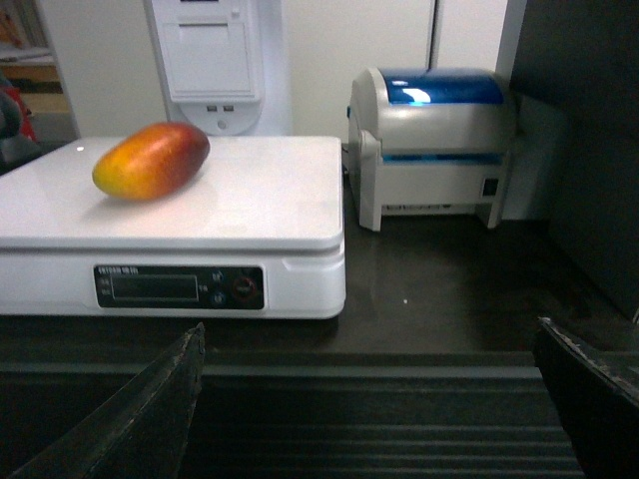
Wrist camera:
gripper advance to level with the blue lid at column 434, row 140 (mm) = 366
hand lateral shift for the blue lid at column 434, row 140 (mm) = right by 104
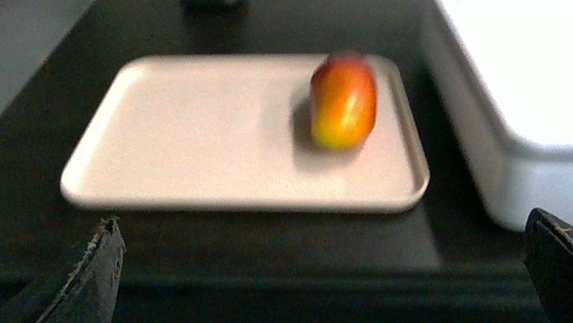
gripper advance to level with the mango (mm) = 298
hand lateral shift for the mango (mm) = right by 52
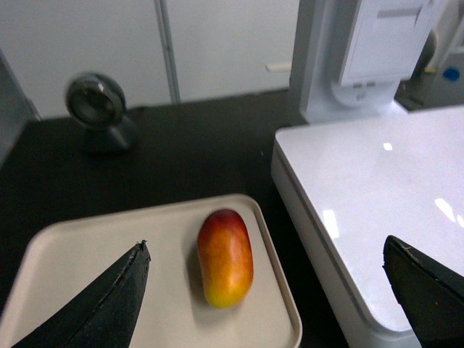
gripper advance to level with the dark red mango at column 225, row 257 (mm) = 148
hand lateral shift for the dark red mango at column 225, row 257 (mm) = left by 21
